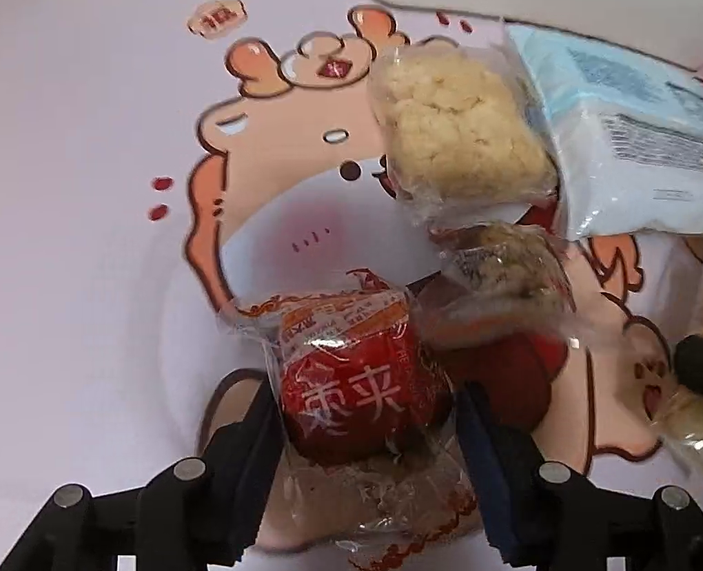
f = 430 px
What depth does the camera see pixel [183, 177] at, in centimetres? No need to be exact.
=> 17
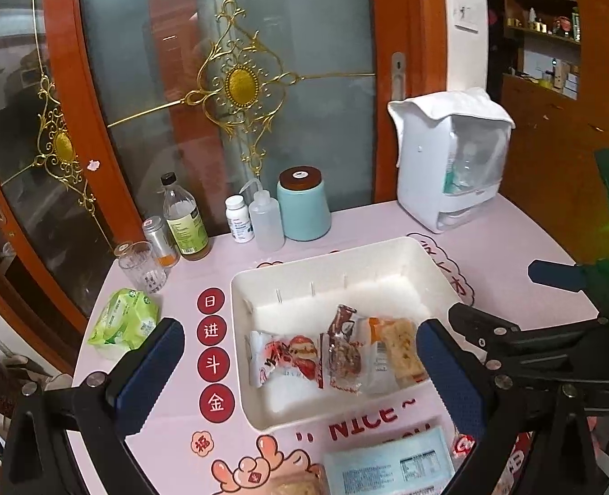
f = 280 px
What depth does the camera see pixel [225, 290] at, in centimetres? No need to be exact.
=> 51
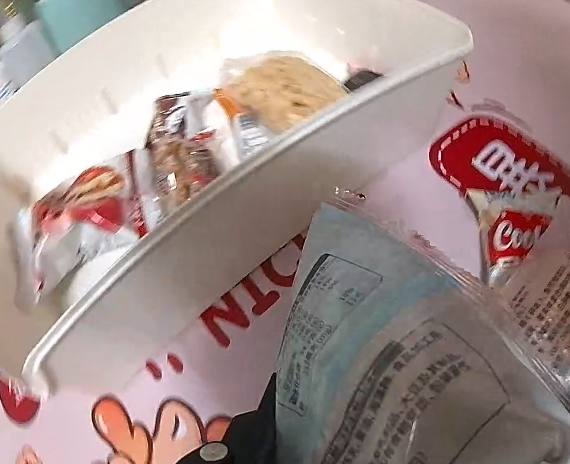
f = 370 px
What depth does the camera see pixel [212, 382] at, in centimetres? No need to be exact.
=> 19
